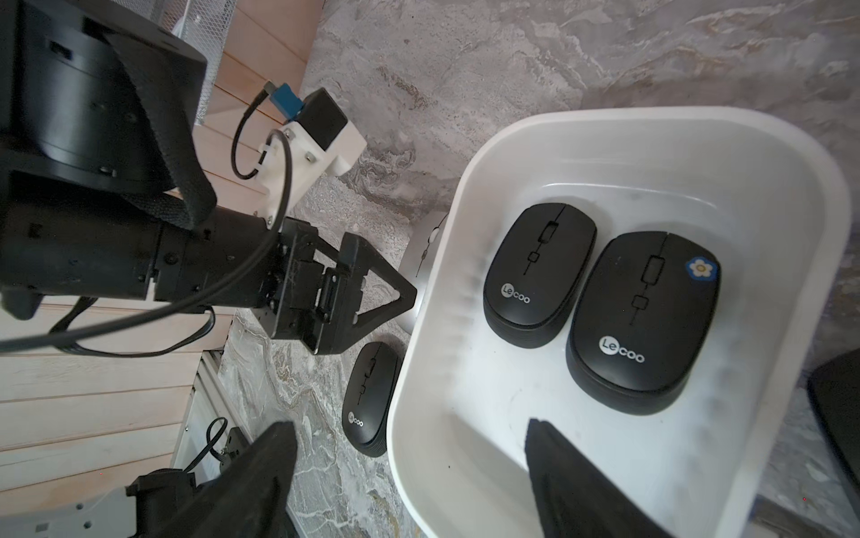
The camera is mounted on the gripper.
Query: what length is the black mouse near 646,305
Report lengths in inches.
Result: Maybe 3.8 inches.
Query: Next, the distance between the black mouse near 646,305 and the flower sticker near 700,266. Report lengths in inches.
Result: Roughly 1.2 inches in a straight line.
